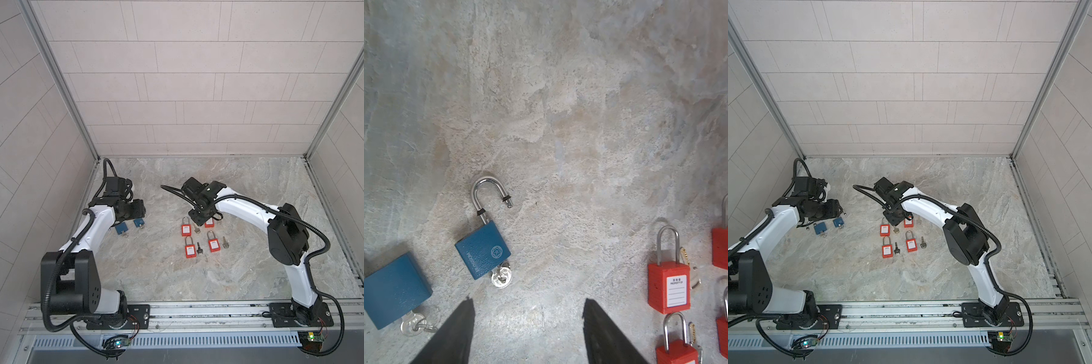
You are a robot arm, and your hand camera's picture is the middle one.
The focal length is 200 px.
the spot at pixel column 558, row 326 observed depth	20 centimeters
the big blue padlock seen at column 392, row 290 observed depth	14 centimeters
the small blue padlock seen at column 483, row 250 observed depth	17 centimeters
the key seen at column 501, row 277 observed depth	18 centimeters
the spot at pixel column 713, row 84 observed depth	29 centimeters
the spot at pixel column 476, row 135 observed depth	19 centimeters
